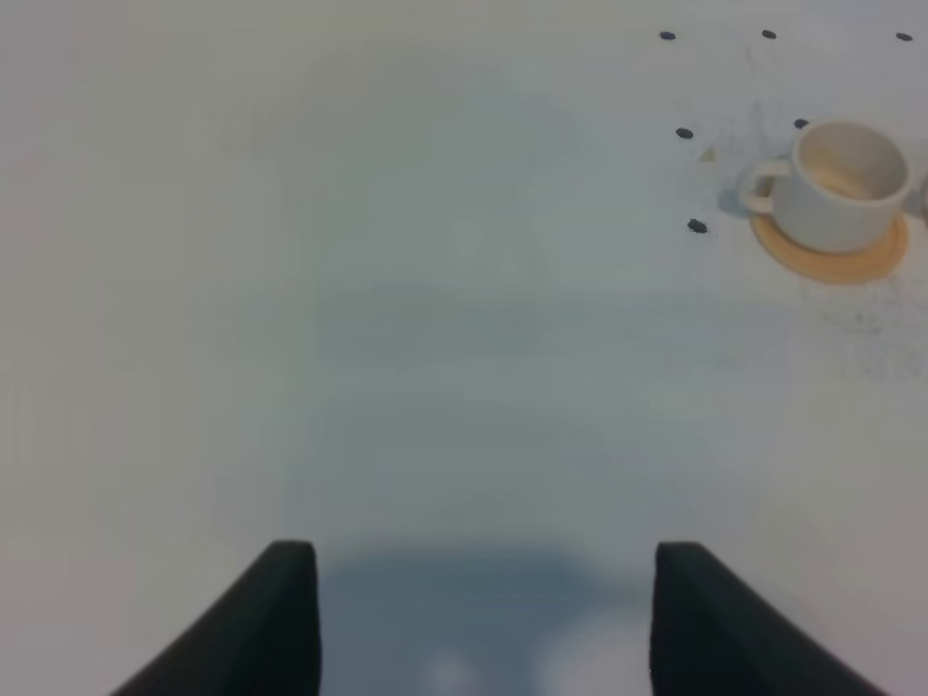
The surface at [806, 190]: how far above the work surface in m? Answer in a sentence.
Its height is 0.030 meters.

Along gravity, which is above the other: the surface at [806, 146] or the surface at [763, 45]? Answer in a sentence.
It's the surface at [806, 146].

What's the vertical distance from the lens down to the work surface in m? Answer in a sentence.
It's 0.293 meters up.

